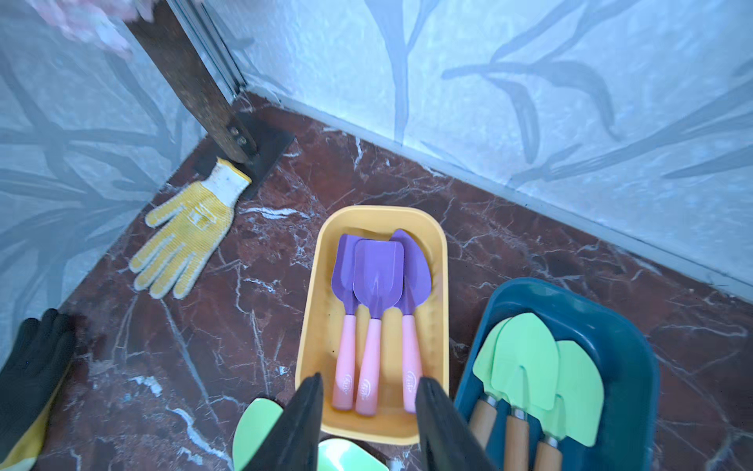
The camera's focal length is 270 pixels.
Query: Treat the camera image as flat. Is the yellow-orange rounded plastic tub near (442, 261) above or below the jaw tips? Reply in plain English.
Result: The yellow-orange rounded plastic tub near (442, 261) appears above the jaw tips in the camera image.
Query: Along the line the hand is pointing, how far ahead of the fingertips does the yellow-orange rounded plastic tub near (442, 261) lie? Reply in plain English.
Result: 0.214 m ahead.
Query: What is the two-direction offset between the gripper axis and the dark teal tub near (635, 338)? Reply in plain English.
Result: It's 0.279 m right and 0.124 m down.
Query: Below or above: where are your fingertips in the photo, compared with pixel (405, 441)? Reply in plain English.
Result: The fingertips appear above pixel (405, 441) in the photo.
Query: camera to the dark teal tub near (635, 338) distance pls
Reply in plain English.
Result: Roughly 0.277 m from the viewpoint.
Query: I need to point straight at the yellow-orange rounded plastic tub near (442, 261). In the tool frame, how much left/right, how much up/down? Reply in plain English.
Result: Shift 0.088 m right and 0.081 m down.
